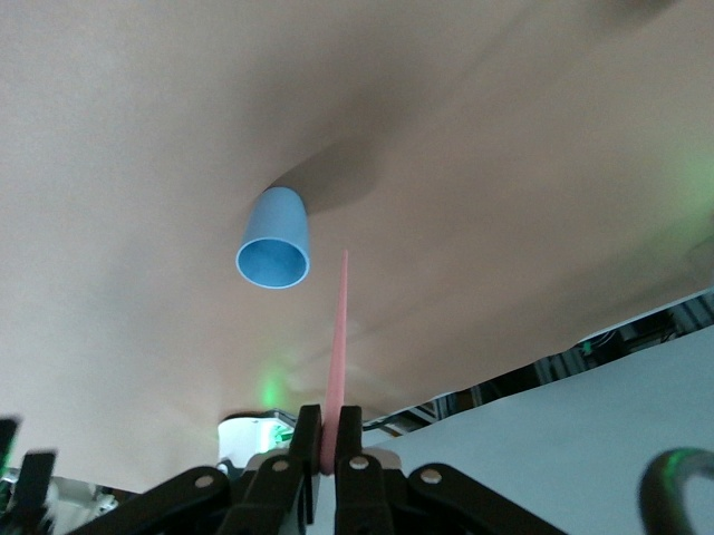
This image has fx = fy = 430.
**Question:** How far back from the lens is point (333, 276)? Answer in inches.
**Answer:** 25.1 inches

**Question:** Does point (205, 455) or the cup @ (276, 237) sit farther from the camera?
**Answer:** point (205, 455)

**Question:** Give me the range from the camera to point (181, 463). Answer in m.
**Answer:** 1.193 metres

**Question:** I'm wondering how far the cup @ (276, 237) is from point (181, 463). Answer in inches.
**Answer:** 40.9 inches

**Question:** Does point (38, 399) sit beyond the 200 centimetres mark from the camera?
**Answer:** no

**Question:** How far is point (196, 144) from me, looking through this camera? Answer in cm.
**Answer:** 47.0 centimetres

